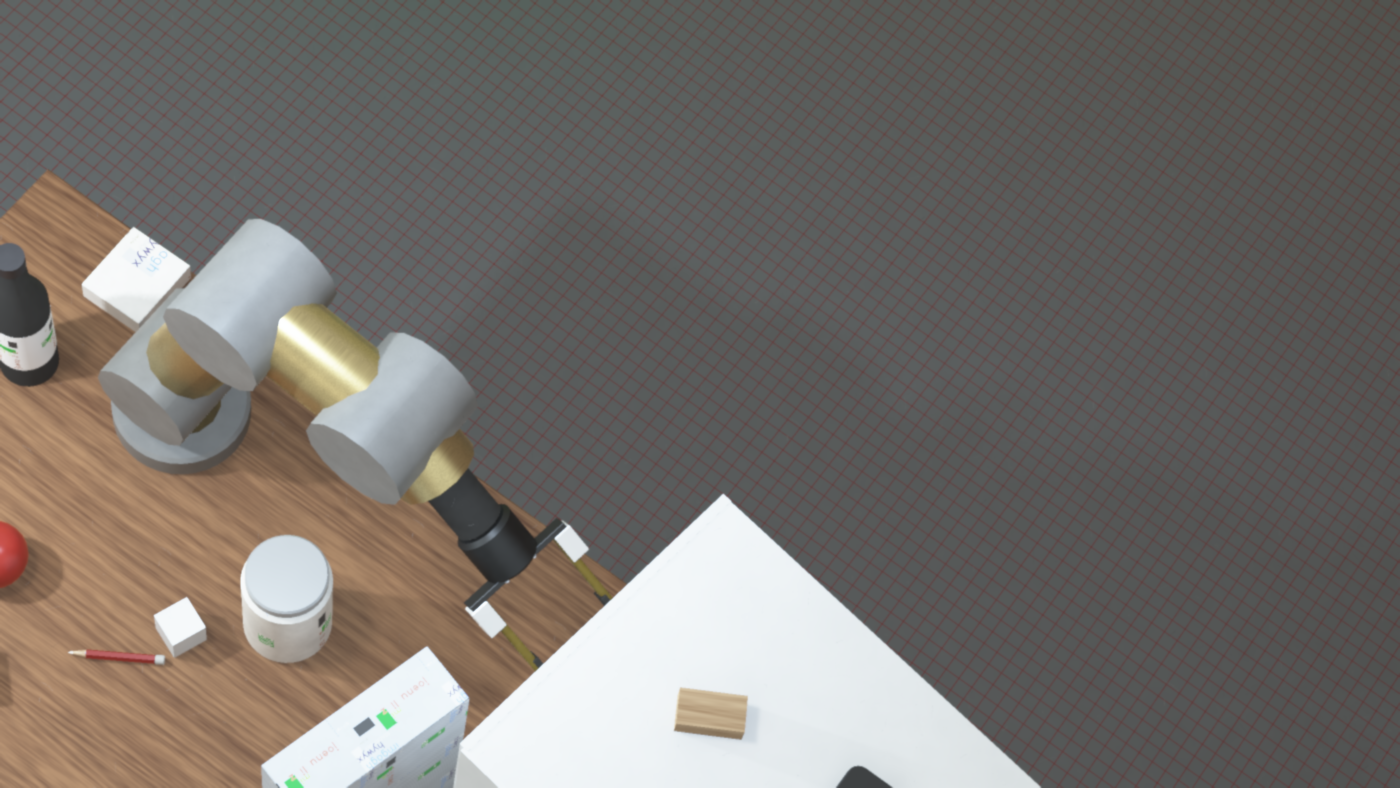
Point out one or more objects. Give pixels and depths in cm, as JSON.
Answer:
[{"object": "bottle", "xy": [24, 322], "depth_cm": 289.4}, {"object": "jar", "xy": [287, 599], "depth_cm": 281.6}]

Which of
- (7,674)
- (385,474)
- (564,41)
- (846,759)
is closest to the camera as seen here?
(846,759)

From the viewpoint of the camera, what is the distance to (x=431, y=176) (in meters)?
4.205

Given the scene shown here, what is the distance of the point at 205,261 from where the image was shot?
410.9 cm

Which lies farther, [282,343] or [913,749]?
[282,343]

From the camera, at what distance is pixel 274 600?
2814 millimetres

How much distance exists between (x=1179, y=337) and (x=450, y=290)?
1033 millimetres

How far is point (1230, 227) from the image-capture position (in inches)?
170.32

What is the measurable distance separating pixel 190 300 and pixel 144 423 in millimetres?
342

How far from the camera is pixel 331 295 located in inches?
105.72

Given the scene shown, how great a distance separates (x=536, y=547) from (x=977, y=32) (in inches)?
73.72

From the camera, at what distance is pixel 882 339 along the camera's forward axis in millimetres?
4184

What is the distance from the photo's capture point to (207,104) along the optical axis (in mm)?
4210

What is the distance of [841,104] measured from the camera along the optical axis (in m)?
4.333

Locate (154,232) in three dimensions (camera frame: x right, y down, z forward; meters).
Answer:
(-0.752, -0.223, 4.118)

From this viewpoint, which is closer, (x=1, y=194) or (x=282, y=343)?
(x=282, y=343)

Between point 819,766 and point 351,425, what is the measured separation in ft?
1.725

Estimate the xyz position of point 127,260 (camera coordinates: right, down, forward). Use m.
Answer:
(-0.586, -0.137, 3.060)
